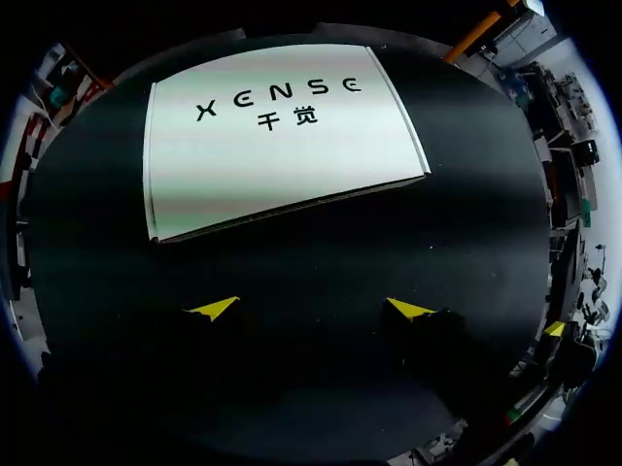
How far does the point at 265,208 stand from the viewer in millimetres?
114

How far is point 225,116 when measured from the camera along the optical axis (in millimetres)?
112

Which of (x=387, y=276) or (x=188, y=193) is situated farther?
(x=387, y=276)

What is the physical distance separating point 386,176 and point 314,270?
87mm

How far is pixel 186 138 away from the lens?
107 mm

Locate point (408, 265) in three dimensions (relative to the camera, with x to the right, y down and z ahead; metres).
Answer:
(0.087, 0.034, 0.170)

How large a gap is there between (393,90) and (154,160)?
0.188 metres

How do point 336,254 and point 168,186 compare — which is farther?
point 336,254

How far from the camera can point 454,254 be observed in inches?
7.08

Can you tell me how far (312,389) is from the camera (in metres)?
0.150

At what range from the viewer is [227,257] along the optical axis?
0.483 ft

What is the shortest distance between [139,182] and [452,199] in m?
0.315

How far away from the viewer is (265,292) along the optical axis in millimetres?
150

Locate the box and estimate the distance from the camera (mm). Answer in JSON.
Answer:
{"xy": [283, 146], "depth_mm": 117}

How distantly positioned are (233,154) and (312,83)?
7.8cm

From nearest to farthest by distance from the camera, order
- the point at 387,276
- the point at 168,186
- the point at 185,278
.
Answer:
1. the point at 168,186
2. the point at 185,278
3. the point at 387,276

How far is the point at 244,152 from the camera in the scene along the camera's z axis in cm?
11.3

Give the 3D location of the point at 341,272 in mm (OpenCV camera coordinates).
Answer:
(23, 35, 160)
